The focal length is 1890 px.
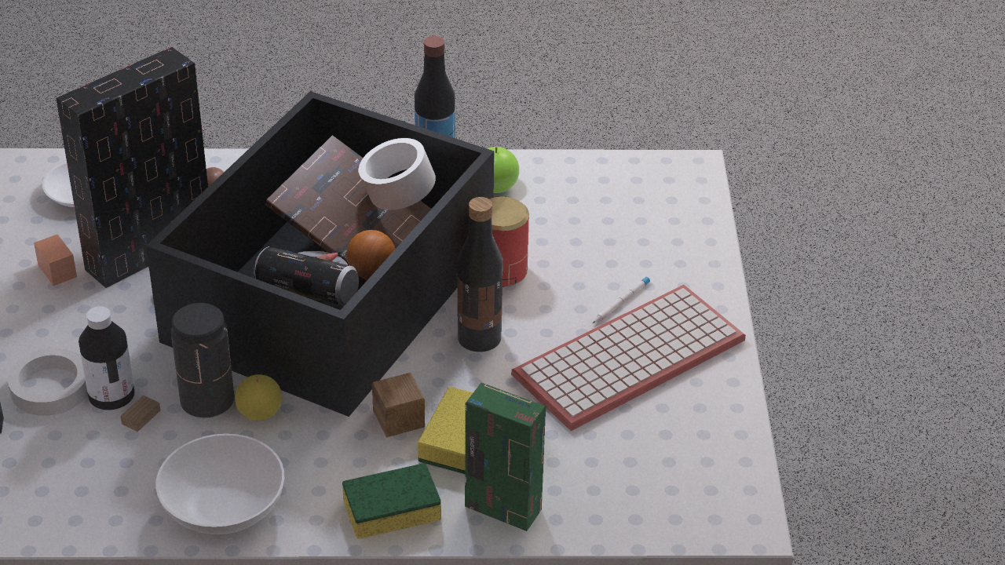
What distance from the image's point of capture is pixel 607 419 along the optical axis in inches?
97.22

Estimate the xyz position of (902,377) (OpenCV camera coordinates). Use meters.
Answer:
(0.757, 0.181, 3.584)

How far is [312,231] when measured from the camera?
259.3cm

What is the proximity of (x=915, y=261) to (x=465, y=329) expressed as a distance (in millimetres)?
1577

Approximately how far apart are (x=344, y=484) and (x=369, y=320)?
22.4 centimetres

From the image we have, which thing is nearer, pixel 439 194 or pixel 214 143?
pixel 439 194

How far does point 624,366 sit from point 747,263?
1362mm

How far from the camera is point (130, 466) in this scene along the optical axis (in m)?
2.393

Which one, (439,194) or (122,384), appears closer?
(122,384)

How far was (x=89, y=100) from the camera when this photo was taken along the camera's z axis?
2485 millimetres

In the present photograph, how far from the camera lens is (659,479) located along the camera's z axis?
2390mm

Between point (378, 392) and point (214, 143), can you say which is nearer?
point (378, 392)

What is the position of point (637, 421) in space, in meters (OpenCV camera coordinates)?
(0.176, 0.181, 2.467)

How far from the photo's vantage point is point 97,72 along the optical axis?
4316 mm

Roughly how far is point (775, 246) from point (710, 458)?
1519 millimetres

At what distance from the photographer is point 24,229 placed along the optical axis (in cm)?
274.9

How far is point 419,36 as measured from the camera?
4.448 m
